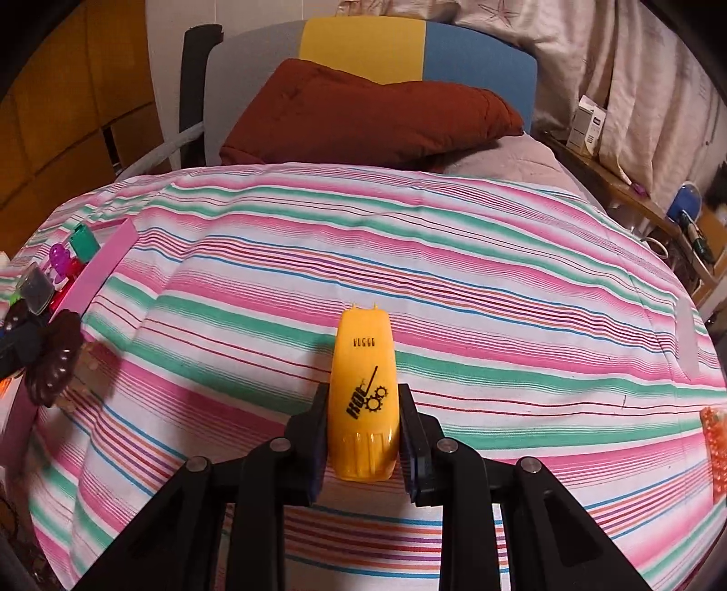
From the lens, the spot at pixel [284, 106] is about 38.2 cm away.
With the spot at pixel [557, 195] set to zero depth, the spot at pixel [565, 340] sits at -15.6 cm.
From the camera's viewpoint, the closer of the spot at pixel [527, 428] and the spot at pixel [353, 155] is the spot at pixel [527, 428].
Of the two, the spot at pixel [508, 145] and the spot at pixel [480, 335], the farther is the spot at pixel [508, 145].
